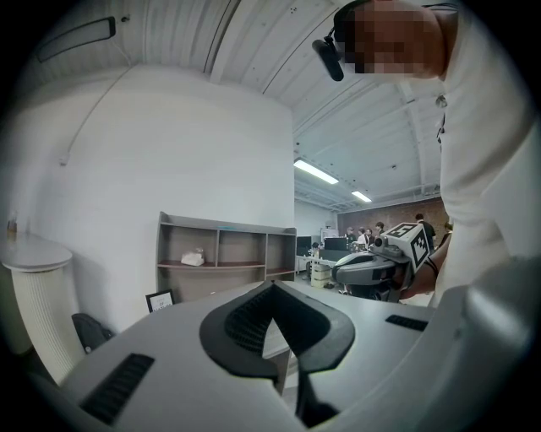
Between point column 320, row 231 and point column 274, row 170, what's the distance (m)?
4.39 m
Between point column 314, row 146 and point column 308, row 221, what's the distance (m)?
2.99 m
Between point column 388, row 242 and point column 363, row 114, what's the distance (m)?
2.13 m
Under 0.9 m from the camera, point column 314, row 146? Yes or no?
no
